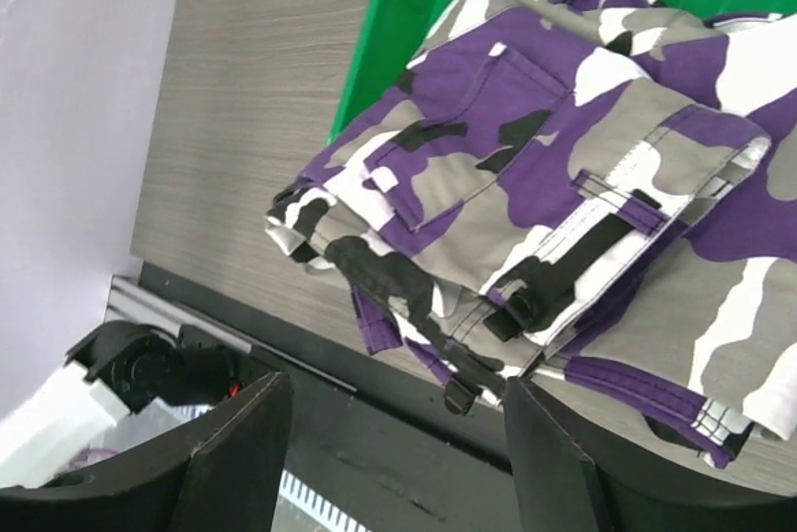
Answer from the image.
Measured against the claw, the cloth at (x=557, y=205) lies right.
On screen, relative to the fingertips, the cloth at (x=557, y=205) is higher.
